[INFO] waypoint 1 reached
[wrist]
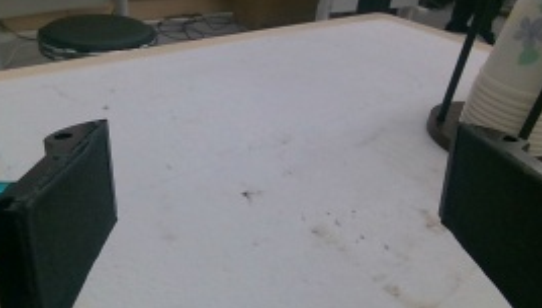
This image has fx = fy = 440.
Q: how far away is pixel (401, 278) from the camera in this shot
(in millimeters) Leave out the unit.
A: 238
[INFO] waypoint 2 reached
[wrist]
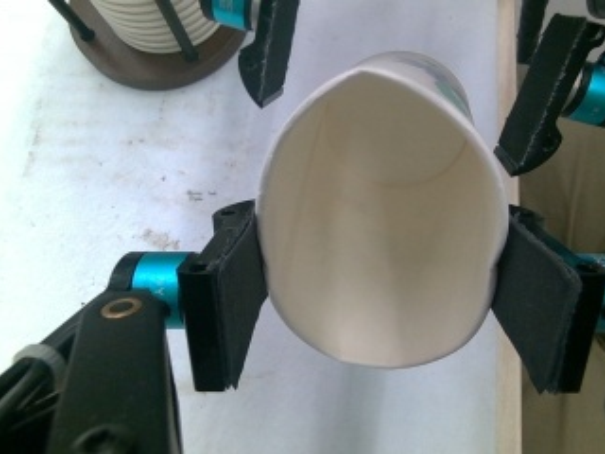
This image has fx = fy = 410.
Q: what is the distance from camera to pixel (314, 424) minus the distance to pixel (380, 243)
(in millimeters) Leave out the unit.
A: 76
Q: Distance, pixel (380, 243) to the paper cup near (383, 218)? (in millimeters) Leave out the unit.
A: 8
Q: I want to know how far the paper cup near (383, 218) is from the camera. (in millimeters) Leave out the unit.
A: 123
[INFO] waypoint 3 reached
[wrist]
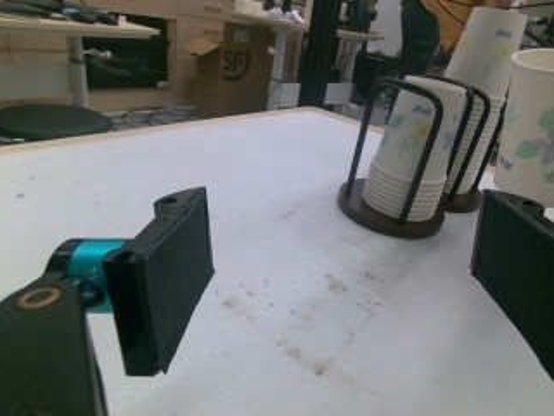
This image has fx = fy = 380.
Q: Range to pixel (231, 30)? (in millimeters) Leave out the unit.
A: 2564
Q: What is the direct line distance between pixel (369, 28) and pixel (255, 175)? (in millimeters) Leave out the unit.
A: 3239
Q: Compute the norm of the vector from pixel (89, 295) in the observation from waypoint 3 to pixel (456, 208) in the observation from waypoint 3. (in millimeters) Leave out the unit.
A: 394
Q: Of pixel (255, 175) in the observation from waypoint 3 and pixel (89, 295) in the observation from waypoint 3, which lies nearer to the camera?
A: pixel (89, 295) in the observation from waypoint 3
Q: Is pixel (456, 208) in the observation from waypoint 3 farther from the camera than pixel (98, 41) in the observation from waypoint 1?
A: no
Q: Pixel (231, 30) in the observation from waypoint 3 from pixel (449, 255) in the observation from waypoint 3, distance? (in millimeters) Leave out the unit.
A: 2607
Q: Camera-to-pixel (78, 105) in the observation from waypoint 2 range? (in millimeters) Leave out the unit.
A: 252
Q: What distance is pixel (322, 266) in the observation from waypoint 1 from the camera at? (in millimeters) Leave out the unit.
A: 237
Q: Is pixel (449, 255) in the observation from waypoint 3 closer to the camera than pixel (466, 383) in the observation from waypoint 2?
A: no
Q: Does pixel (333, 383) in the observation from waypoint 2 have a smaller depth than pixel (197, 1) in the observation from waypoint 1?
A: yes
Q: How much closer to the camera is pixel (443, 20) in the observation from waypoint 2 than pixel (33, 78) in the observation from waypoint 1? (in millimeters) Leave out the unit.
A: 145
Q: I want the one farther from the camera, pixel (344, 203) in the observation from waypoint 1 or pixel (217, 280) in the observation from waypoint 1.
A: pixel (344, 203) in the observation from waypoint 1
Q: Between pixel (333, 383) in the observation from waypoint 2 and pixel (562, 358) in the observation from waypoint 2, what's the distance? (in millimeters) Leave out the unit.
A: 144
